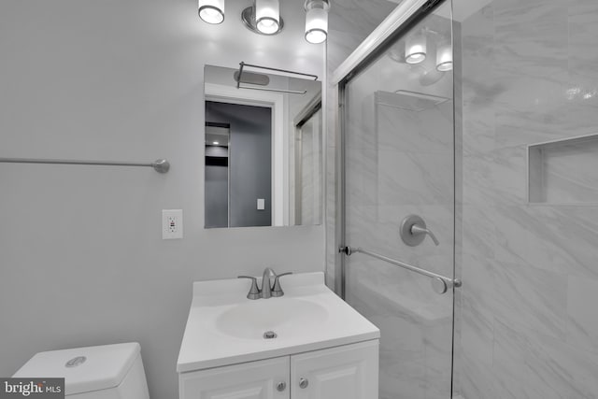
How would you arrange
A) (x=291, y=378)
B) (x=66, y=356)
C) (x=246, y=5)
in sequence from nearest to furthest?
1. (x=291, y=378)
2. (x=66, y=356)
3. (x=246, y=5)

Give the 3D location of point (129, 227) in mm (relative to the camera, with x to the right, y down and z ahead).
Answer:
(-678, 112, 1103)

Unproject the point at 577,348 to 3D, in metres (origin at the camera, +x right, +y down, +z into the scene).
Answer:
(1.00, 0.53, 0.99)

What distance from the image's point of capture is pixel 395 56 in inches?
40.3

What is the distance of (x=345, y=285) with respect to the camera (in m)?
1.34

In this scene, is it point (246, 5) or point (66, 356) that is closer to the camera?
point (66, 356)

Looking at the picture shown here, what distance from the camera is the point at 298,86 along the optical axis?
1273 mm

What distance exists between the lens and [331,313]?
3.33ft

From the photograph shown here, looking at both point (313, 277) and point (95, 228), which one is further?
point (313, 277)

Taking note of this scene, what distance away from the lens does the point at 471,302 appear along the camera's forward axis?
4.48 ft

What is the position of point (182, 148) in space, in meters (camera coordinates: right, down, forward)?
(-0.49, -0.22, 1.16)

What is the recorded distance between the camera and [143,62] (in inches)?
44.1

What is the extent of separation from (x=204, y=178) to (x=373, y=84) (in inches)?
31.9

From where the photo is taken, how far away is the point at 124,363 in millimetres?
940

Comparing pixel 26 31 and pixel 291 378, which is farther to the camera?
pixel 26 31

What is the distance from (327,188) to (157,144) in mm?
773

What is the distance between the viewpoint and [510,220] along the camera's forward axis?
47.5 inches

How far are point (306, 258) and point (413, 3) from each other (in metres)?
1.06

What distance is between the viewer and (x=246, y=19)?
1.21m

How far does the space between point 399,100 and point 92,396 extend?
1.41 metres

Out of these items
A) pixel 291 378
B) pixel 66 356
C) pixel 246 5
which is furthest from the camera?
pixel 246 5

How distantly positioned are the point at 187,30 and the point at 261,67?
34cm

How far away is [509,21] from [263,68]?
1107mm
